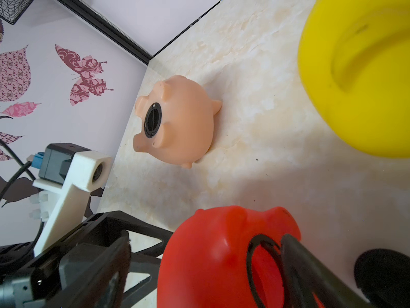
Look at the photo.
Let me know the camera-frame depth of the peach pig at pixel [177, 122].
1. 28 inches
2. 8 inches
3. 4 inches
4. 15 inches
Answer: 2.
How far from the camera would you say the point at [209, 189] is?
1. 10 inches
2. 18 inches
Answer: 1.
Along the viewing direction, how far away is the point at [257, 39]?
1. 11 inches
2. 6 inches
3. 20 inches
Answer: 1.
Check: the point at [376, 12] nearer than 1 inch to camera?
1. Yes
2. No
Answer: 2.
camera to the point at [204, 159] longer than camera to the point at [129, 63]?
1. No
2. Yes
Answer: 1.
